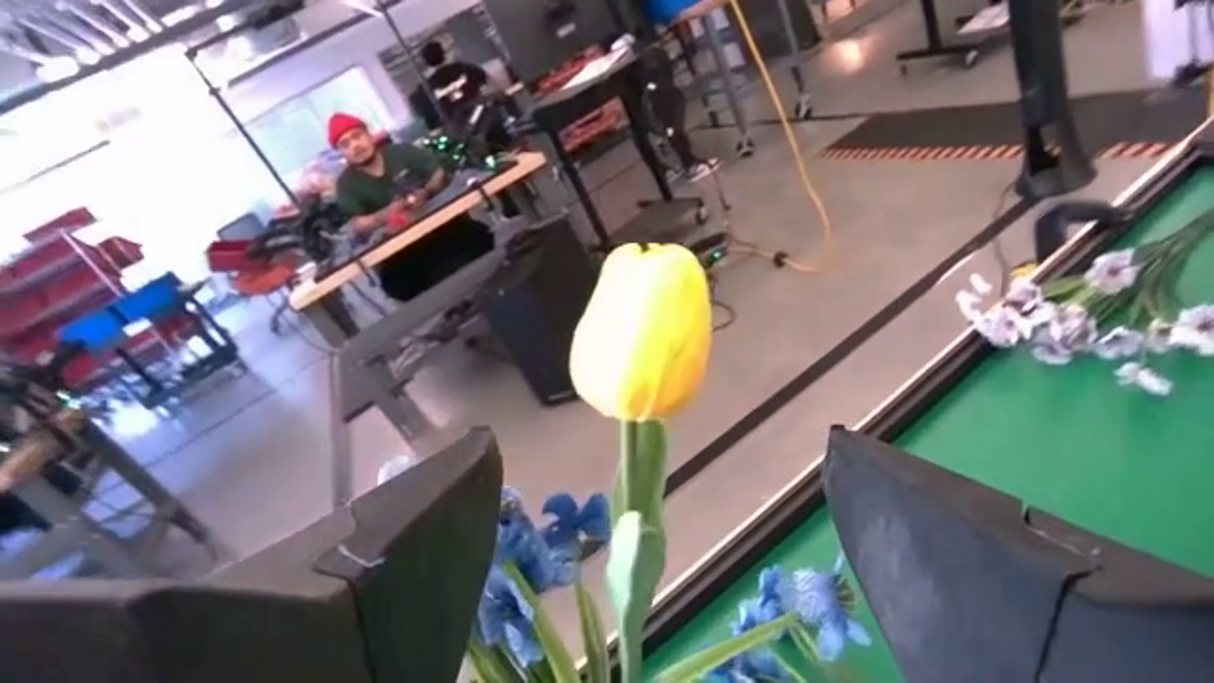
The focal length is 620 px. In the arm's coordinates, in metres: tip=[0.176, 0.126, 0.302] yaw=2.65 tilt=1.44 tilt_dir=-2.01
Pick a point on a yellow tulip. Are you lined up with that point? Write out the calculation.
Yellow tulip: at (642, 332)
Where the gripper would land, going straight down: below the image
Error right in the image ≈ -0.001 m
Error up in the image ≈ 0.036 m
Image right, in the arm's axes = (cos(yaw), sin(yaw)) = (cos(2.65), sin(2.65)) = (-0.882, 0.472)
Image up, in the arm's axes = (-sin(yaw), cos(yaw)) = (-0.472, -0.882)
Move = error right × image right + error up × image up = -0.001 × (-0.882, 0.472) + 0.036 × (-0.472, -0.882) = (-0.016, -0.032) m
Goal = tip + move = (0.176, 0.126) + (-0.016, -0.032) = (0.160, 0.094) m
Length of the move = √((-0.016)² + (-0.032)²) = 0.036 m
Lined up (within 0.02 m)? 0.036 ≥ 0.02, so no
